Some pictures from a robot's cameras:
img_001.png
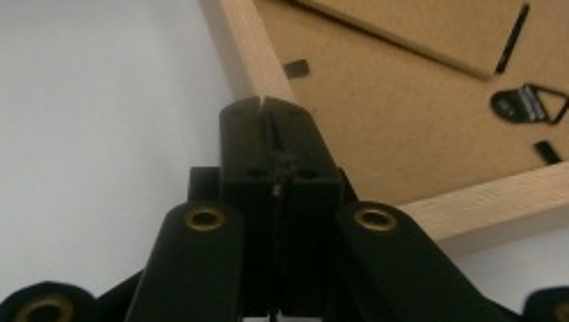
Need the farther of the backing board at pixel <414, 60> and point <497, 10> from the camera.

point <497, 10>

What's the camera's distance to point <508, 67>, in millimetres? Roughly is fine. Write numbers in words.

one hundred thirty-six millimetres

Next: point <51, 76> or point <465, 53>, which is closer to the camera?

point <465, 53>

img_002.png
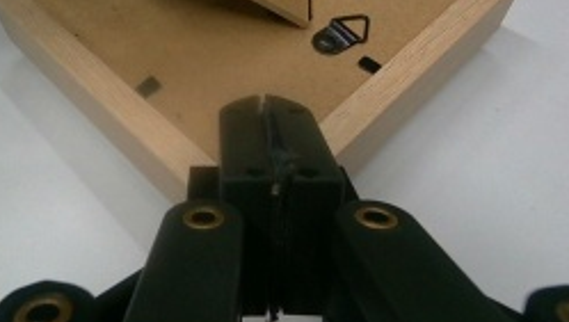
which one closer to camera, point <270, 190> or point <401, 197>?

point <270, 190>

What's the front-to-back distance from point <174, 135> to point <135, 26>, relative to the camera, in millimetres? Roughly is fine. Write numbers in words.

twenty-four millimetres

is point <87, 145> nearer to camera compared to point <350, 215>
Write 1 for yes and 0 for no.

0

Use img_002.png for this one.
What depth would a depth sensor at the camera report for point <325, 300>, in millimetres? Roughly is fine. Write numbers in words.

eighty-one millimetres

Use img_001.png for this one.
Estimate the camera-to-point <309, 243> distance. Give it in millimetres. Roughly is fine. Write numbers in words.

seventy-six millimetres

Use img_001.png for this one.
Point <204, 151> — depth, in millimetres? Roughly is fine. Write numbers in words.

one hundred forty-three millimetres

